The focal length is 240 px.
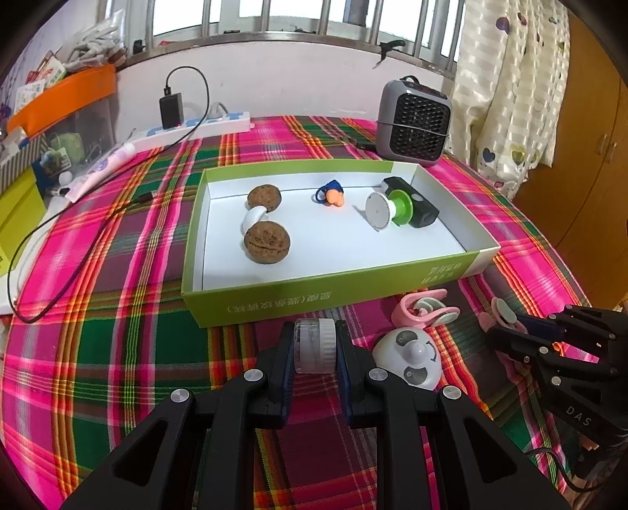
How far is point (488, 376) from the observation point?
0.124 meters

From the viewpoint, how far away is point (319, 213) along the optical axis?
217mm

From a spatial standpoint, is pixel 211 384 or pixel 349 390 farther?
pixel 211 384

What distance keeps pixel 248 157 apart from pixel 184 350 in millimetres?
259

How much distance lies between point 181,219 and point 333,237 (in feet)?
0.464

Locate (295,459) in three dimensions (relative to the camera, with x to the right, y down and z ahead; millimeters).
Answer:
(-9, 96, 91)

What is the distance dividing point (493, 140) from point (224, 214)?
797 mm

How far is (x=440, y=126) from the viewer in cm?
27.8

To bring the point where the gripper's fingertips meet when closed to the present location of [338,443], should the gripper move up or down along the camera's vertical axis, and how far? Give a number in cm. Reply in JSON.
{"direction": "down", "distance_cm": 5.6}

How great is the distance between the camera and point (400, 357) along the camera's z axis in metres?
0.116

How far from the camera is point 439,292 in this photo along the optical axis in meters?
0.151

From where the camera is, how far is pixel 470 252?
151 millimetres

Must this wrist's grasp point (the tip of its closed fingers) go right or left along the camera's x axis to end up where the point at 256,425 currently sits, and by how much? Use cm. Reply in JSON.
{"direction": "left", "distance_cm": 1.8}

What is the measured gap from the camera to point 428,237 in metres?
0.212

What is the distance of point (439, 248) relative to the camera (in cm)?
20.4

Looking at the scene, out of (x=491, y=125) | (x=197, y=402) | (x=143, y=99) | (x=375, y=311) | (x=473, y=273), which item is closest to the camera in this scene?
(x=197, y=402)

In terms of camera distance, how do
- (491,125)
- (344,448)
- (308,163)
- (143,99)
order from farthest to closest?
(491,125), (143,99), (308,163), (344,448)

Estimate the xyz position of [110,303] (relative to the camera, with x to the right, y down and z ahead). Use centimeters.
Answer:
(-15.4, 2.8, 13.3)

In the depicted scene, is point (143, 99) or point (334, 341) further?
point (143, 99)

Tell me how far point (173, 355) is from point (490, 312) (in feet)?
0.779

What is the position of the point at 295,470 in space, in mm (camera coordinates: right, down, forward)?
(-9, 100, 87)

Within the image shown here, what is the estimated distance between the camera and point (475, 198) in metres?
0.300

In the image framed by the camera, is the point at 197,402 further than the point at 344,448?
No

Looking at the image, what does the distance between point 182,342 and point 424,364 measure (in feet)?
0.457

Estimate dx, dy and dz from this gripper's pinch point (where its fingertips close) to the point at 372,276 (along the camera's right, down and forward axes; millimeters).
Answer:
(33, -29, 3)

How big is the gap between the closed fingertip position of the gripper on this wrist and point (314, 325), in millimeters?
24

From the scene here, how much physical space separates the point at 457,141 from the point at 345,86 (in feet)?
1.326
